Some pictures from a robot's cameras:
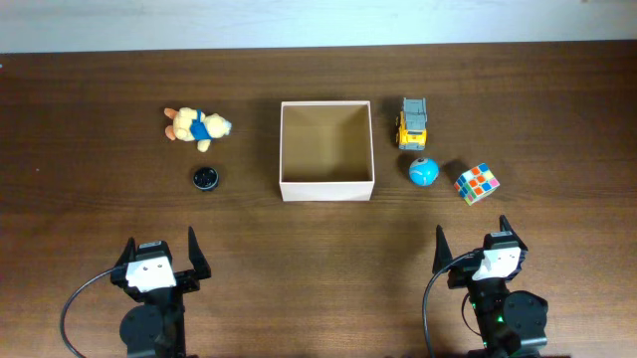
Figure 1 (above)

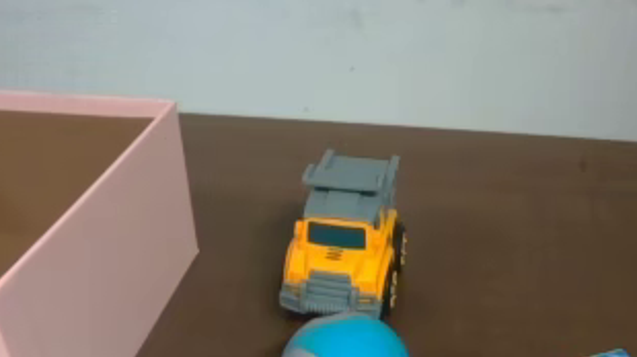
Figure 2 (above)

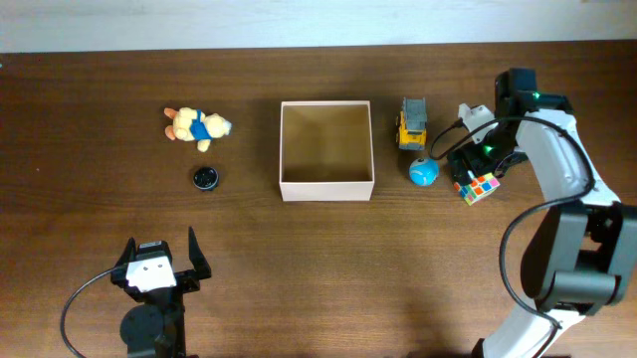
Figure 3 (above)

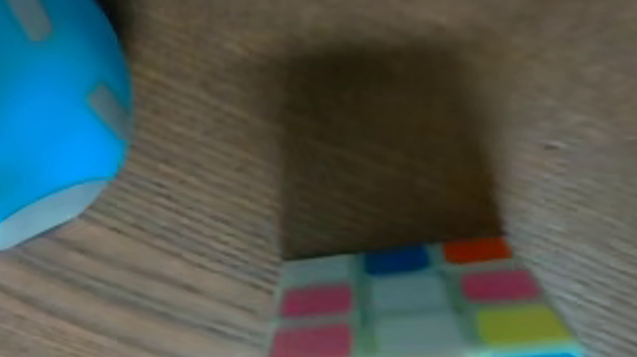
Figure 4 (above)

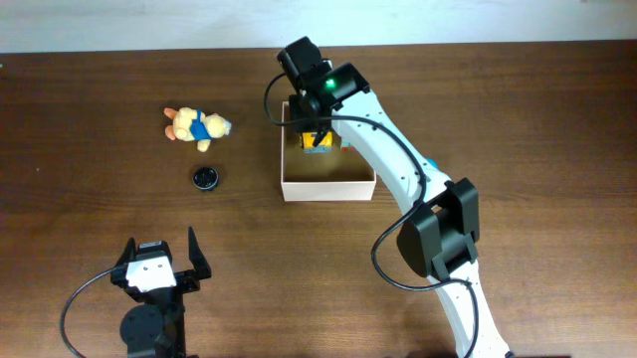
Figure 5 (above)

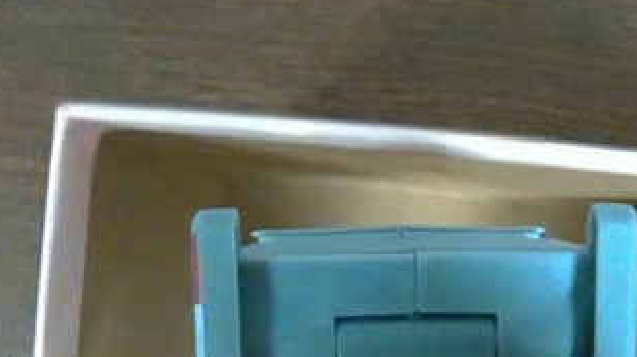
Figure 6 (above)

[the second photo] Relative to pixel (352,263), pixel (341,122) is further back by 10.9in.
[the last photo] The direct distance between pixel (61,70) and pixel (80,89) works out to 0.4in.
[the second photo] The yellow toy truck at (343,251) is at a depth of 14.2in.
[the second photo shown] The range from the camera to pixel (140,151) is 13.8in.
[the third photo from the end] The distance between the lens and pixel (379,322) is 4.9in.
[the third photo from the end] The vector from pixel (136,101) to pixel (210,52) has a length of 0.8in.
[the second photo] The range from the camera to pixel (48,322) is 10.6in.
